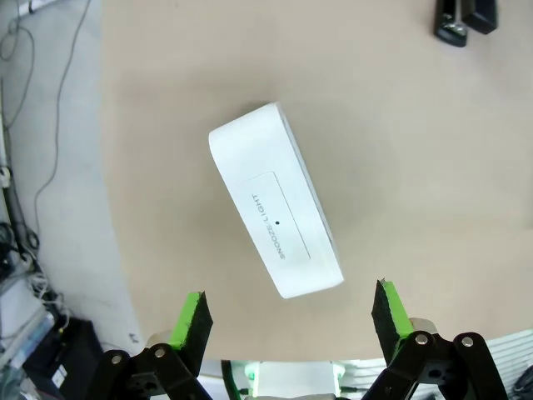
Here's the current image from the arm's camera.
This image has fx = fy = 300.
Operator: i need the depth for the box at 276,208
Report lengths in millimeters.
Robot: 186 mm
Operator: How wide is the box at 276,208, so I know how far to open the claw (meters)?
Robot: 0.048 m
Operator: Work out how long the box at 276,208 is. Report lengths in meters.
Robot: 0.129 m
